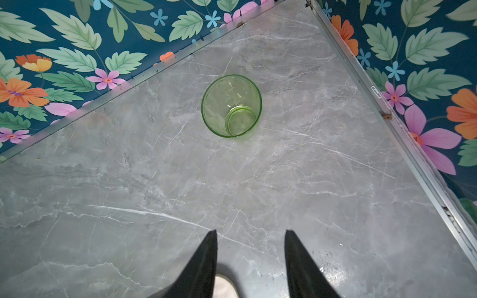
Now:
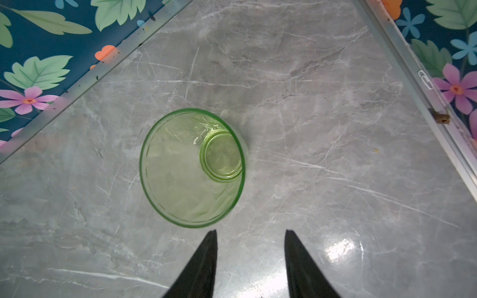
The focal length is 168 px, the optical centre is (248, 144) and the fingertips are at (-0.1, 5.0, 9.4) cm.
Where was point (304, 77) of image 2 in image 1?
[297, 79]
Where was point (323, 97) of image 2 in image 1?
[308, 91]
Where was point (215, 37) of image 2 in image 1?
[243, 52]
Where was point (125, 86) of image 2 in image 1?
[179, 76]
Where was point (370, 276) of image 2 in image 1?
[338, 213]
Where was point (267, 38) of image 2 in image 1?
[275, 55]
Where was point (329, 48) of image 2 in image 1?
[313, 63]
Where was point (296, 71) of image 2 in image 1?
[292, 75]
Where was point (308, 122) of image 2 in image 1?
[298, 106]
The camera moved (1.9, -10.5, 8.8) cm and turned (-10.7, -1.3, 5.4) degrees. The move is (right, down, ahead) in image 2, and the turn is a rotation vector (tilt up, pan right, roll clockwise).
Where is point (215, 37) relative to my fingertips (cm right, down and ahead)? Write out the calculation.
Same point in image 1: (243, 52)
Lens distortion: small, but non-square pixels can throw off triangulation
Depth by eye ≈ 21.1 cm
Right of the camera ≈ -4.3 cm
Down from the camera ≈ -12.6 cm
From the fingertips = (right, down, depth) − fingertips = (-4.3, -12.6, 21.1) − (-0.1, 5.0, 9.4) = (-4.2, -17.6, 11.7) cm
If I closed now, would that point be between the fingertips? no
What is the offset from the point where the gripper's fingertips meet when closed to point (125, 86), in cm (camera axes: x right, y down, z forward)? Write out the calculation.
Same point in image 1: (179, 76)
Lens distortion: small
Without the rotation = (179, 76) rotated by (10.7, 1.3, -5.4) degrees = (169, 45)
Disparity in x = 169 − 125 = 44 px
Pixels from centre = 169 − 248 = -79 px
Depth = (focal length × move right − pixels from centre × move ahead) / disparity = (168 × 1.9 − (-79) × 8.8) / 44 = (319.2 − (-695.2)) / 44 = 1014.4 / 44 = 23.1 cm
Right of the camera ≈ -17.2 cm
Down from the camera ≈ -7.4 cm
From the fingertips = (right, down, depth) − fingertips = (-17.2, -7.4, 23.1) − (-0.1, 5.0, 9.4) = (-17.1, -12.4, 13.7) cm
If I closed now, would that point be between the fingertips? no
